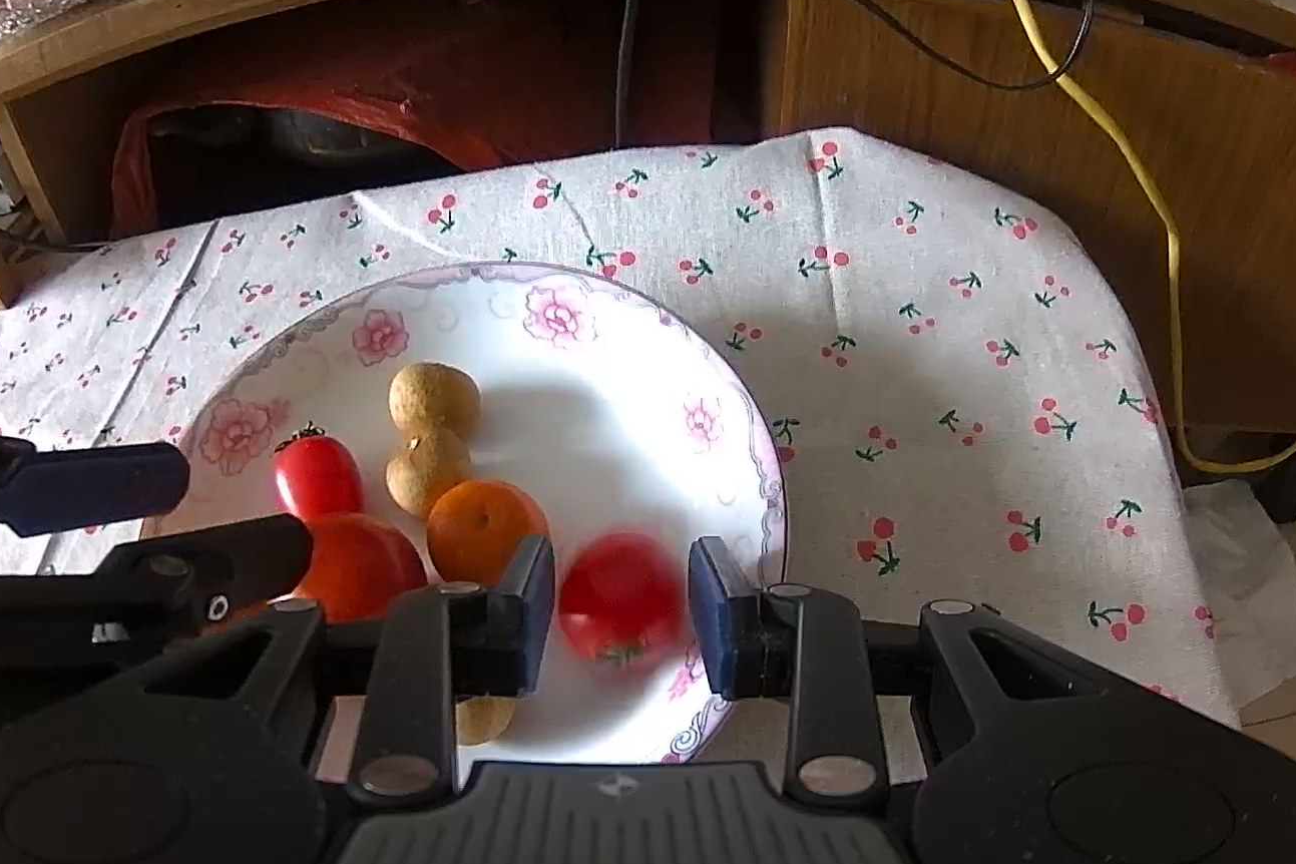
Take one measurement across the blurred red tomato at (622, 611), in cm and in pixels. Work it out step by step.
Real size: about 3.2 cm
Opposite edges: (622, 532), (622, 663)
Size in the image = 663 - 532 = 131 px
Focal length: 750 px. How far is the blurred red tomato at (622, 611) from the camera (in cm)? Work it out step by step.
Depth = focal length * real size / size in the image = 750 * 3.2 / 131 = 18.3 cm
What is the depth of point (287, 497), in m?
0.201
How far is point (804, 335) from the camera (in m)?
0.253
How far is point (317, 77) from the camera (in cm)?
34.3
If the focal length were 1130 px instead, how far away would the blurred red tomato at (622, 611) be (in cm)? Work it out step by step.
Depth = focal length * real size / size in the image = 1130 * 3.2 / 131 = 27.6 cm
